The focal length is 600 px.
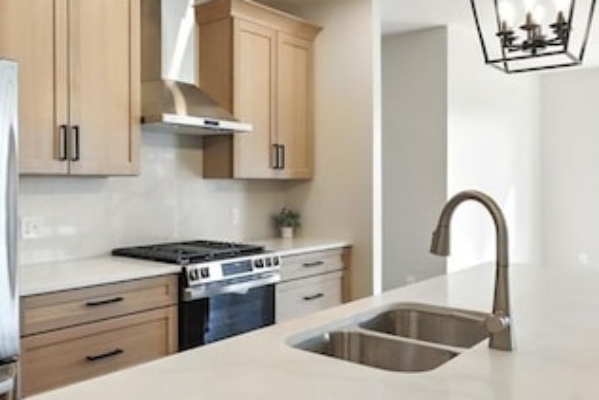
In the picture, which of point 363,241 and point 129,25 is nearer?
point 129,25

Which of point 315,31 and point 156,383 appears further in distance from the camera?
point 315,31

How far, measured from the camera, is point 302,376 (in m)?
1.28

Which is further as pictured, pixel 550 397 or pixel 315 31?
pixel 315 31

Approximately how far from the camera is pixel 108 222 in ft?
10.7

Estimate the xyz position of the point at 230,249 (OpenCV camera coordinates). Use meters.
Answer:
(-0.40, 0.28, 3.35)

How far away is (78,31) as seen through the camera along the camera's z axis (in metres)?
2.74

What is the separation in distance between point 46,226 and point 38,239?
79 millimetres

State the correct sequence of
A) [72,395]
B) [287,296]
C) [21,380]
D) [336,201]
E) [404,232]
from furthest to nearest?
1. [404,232]
2. [336,201]
3. [287,296]
4. [21,380]
5. [72,395]

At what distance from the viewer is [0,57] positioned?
2.13 metres

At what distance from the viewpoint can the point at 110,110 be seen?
114 inches

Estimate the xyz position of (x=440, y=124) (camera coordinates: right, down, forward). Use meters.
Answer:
(1.17, -0.65, 5.27)

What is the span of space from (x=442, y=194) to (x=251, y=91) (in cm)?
216

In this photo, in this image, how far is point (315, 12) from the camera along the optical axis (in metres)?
4.37

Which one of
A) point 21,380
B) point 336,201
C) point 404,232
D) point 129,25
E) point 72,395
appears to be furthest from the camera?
point 404,232

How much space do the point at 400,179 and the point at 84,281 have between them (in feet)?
11.8

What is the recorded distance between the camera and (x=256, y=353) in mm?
1438

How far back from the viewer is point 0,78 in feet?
6.42

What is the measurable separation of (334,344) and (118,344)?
1207 mm

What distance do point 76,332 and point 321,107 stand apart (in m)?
2.56

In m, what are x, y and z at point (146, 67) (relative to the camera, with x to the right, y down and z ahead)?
(-0.87, -0.75, 3.26)

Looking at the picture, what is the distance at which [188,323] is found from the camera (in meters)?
2.85

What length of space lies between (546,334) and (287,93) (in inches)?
108
